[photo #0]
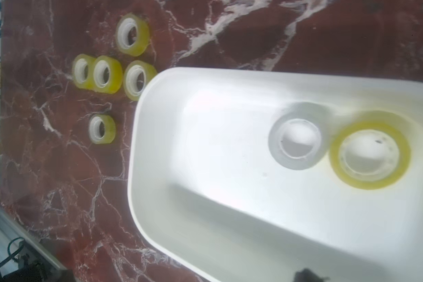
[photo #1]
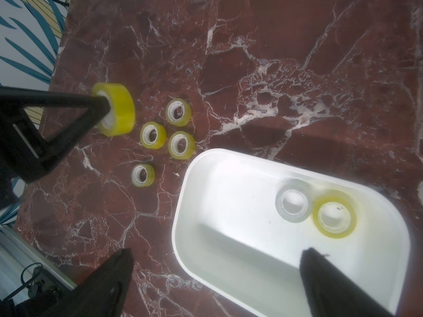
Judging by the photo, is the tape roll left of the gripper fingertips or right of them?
Left.

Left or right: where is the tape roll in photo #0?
Left.

